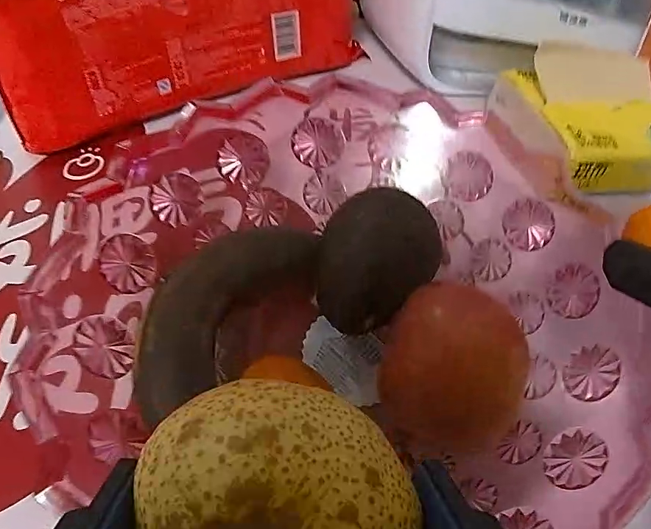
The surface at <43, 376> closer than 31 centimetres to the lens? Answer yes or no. yes
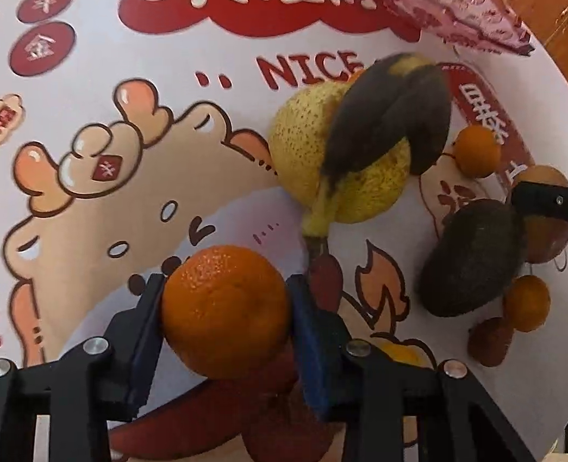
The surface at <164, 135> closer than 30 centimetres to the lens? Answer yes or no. yes
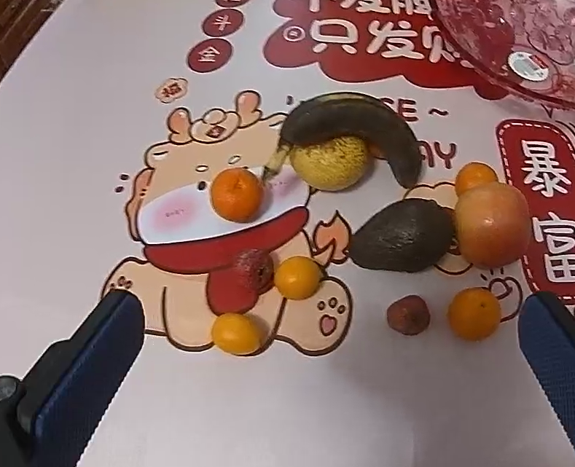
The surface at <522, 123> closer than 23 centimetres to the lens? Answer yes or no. no
